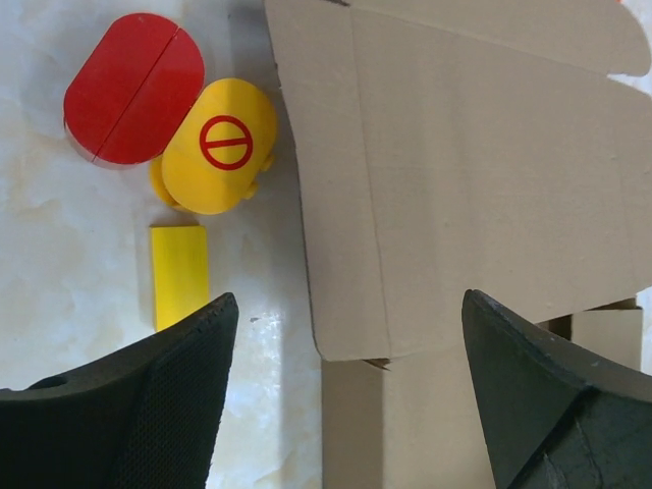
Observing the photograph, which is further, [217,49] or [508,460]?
[217,49]

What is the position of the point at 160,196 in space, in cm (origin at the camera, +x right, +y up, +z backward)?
(-7.8, 2.3, -21.4)

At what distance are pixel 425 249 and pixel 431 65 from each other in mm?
106

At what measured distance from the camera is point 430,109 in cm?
24.3

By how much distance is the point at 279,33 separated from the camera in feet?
0.624

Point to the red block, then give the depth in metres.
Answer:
[132,86], 0.177 metres

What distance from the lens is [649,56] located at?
0.376 metres

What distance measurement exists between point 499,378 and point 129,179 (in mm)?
179

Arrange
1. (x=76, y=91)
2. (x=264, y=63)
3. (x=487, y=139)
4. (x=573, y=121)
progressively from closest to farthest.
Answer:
1. (x=76, y=91)
2. (x=264, y=63)
3. (x=487, y=139)
4. (x=573, y=121)

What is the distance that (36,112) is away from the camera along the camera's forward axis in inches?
7.43

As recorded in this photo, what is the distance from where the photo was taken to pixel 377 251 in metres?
0.217

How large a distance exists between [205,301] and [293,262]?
0.186 ft

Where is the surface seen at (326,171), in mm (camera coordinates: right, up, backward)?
(1, 33, -202)

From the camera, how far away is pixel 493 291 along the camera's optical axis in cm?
25.4

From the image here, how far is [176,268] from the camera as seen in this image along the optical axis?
0.684ft

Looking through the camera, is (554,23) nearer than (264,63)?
No

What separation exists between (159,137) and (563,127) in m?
0.265

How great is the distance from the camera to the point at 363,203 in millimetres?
214
